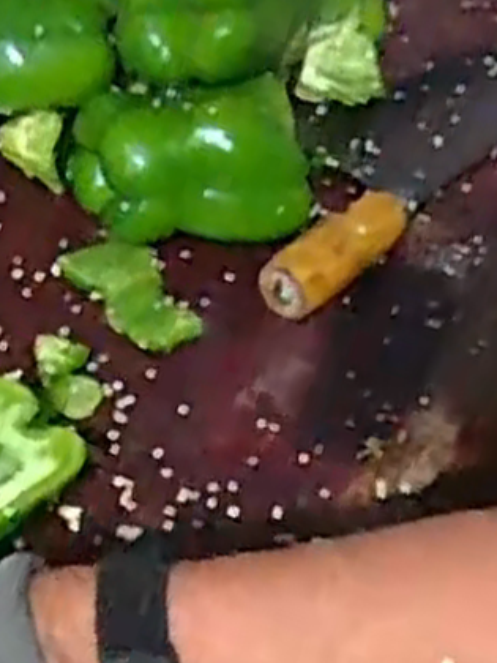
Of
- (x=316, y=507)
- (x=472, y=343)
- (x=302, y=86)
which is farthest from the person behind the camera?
(x=302, y=86)

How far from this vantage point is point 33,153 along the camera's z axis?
59.3 centimetres

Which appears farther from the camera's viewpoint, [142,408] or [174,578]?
[142,408]

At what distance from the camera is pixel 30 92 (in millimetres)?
589

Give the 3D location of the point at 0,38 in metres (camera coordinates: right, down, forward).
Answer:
(-0.115, -0.136, 0.578)

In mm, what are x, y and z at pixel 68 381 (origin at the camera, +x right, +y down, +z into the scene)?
(-78, 21, 536)

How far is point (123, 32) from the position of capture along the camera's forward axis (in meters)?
0.574

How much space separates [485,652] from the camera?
32.7cm

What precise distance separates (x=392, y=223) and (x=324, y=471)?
0.137m

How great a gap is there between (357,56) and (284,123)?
3.11 inches

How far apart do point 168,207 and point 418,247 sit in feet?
0.412

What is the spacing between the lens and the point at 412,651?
33.2 cm

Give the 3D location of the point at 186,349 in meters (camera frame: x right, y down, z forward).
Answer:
(-0.028, 0.008, 0.558)

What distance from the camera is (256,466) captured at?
527 millimetres

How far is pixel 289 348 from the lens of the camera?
0.563 metres

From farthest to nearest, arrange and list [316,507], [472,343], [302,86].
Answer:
[302,86] > [472,343] > [316,507]

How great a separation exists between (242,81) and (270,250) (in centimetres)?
7.8

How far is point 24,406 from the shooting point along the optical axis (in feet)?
1.576

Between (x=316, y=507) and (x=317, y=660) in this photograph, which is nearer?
(x=317, y=660)

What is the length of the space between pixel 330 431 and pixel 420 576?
202 mm

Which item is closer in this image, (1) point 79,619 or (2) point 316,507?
(1) point 79,619

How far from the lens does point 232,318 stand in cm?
57.2

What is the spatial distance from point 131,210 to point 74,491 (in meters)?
0.139
